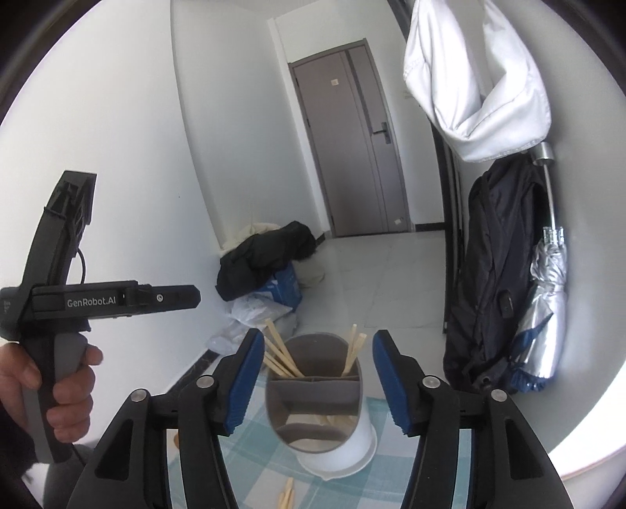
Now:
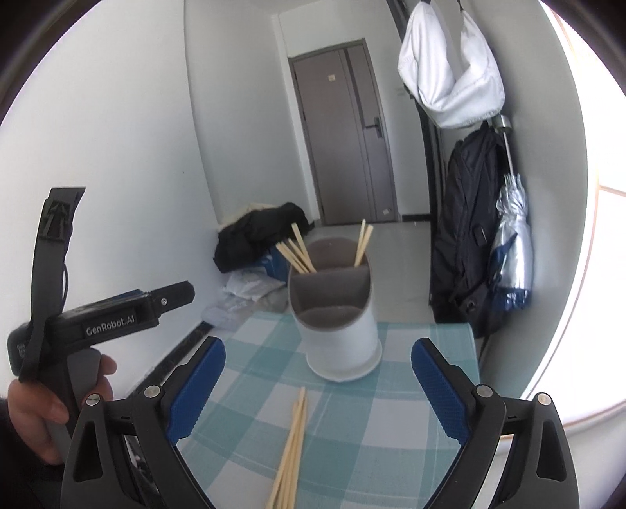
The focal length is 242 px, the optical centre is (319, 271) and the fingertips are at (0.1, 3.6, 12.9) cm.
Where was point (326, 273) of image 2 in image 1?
[309, 379]
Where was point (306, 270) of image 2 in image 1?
[287, 372]
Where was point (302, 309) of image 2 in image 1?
[283, 414]
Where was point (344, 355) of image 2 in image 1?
[331, 462]
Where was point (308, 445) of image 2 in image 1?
out of view
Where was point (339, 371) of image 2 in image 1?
[326, 472]
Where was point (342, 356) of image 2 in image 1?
[329, 462]
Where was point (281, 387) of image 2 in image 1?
[269, 472]
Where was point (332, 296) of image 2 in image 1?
[318, 401]
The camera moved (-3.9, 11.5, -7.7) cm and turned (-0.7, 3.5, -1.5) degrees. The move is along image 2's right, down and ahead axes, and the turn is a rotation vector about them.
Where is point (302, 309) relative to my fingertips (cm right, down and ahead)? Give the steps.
Same point in image 1: (283, 414)
Lens distortion: too large to triangulate
Depth by eye: about 32.0 cm
Right of the camera: about -2.4 cm
Down from the camera: about 5.1 cm
From the fingertips = (right, down, depth) - fingertips = (-2.4, 5.1, 32.0) - (0.1, 3.6, 12.9) = (-2.5, 1.5, 19.1) cm
Between the fingers? no
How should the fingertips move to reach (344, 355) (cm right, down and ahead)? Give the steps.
Same point in image 1: (331, 462)
Lens distortion: too large to triangulate
Depth by eye: about 29.4 cm
Right of the camera: about 3.1 cm
Down from the camera: about 10.7 cm
From the fingertips = (right, down, depth) - fingertips = (3.1, 10.7, 29.4) - (0.1, 3.6, 12.9) = (3.0, 7.1, 16.5) cm
Between the fingers? no
